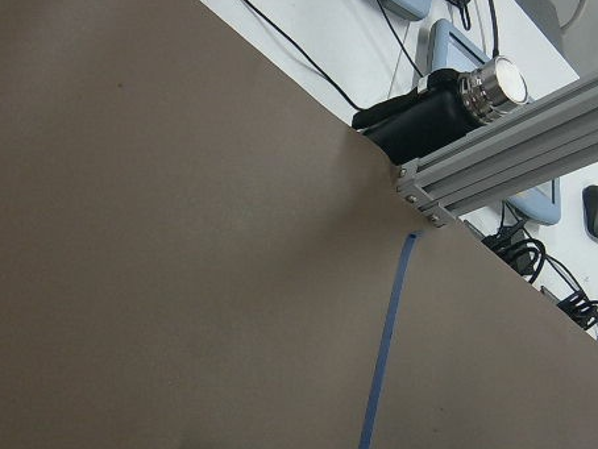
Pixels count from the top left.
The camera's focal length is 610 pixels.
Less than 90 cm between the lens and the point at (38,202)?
Yes
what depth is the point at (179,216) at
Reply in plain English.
The estimated depth of the point at (179,216) from the camera is 0.420 m.
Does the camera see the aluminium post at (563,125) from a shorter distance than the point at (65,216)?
No
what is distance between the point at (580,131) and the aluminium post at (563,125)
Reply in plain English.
Going straight from the point at (580,131) to the aluminium post at (563,125) covers 0.013 m.
